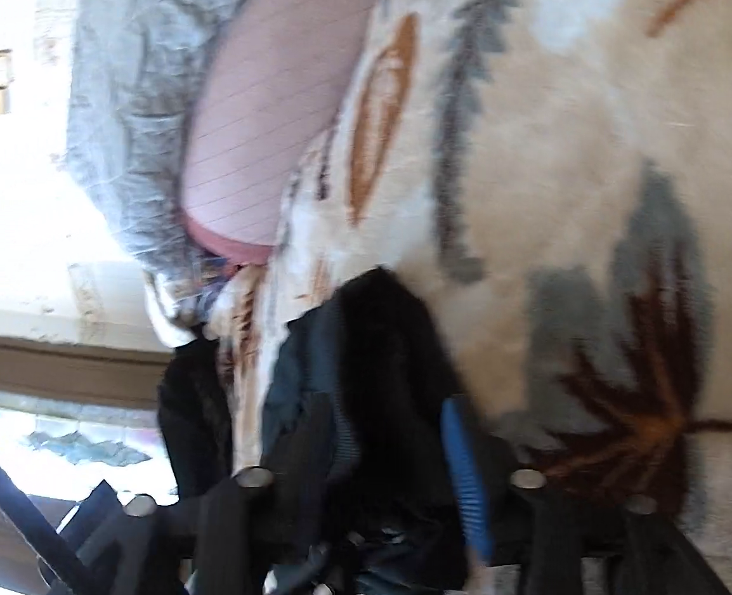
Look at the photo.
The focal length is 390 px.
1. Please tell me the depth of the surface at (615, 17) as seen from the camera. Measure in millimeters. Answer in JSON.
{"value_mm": 78}
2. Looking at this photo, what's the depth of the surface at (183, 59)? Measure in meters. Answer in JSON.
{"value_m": 0.360}
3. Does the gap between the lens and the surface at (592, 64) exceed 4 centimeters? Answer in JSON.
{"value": true}
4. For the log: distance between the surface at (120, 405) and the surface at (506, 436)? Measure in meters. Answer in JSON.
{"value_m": 1.466}
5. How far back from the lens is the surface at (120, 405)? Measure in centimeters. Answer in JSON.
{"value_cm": 119.2}
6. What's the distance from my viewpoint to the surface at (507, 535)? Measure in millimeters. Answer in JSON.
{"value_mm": 65}
